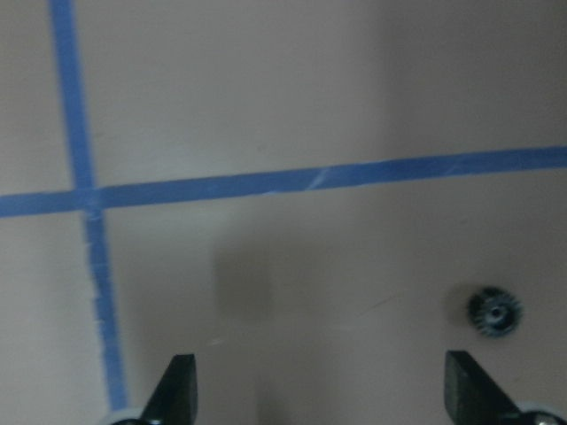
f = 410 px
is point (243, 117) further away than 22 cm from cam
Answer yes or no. no
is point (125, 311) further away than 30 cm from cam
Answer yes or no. no
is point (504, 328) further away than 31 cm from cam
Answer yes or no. no
